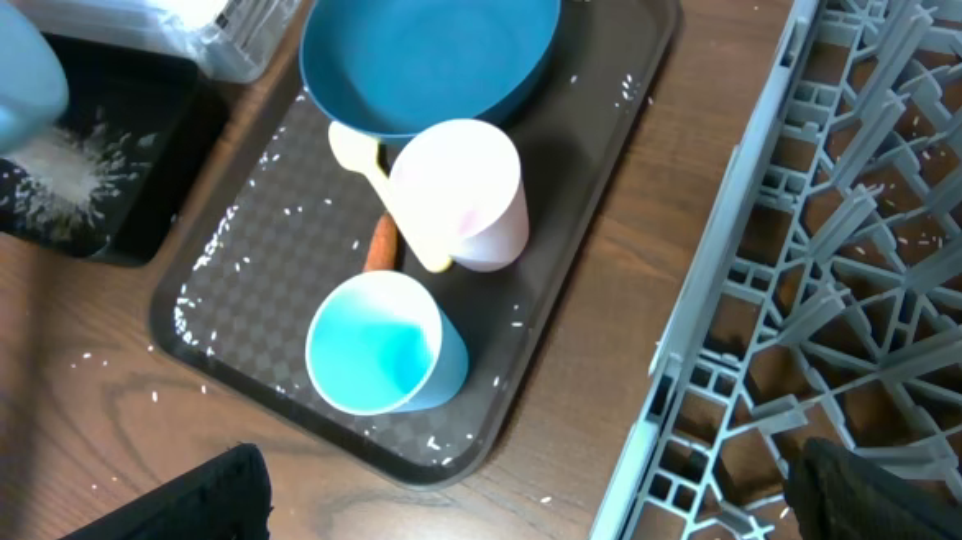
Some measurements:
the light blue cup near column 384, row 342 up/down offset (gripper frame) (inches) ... 3.8 down
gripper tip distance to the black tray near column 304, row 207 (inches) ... 14.9
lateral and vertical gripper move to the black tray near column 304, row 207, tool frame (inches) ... 6.8 to the left, 1.6 down
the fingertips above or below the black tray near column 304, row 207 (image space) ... below
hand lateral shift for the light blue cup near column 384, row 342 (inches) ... 3.4 to the left
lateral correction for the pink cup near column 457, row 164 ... left
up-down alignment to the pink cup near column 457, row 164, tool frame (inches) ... 0.2 up
